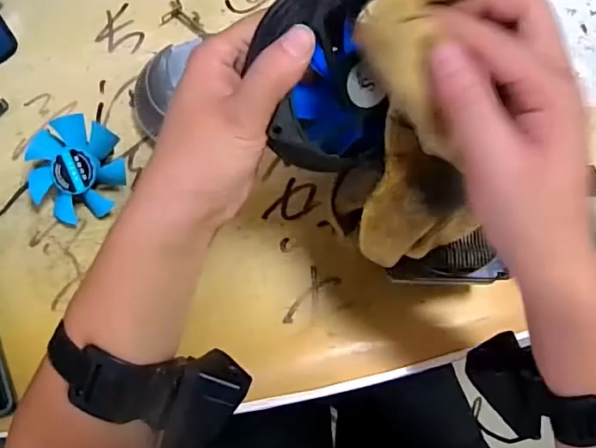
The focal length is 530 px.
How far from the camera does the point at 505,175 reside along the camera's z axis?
192mm

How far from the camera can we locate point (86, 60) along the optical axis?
0.39 meters

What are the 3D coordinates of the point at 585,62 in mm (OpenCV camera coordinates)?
(271, -147, 427)

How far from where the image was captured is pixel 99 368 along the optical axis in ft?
0.80

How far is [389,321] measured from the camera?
34.8 centimetres

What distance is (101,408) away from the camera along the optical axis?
0.807ft

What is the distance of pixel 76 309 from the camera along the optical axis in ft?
0.82

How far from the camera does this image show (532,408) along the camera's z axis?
0.856ft

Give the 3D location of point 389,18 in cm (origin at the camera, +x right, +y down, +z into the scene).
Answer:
(3.6, -8.0, 19.3)

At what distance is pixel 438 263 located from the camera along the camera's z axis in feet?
1.03

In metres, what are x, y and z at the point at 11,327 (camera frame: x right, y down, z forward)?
(-0.197, 0.074, 0.321)

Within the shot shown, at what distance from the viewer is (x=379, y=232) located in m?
0.29
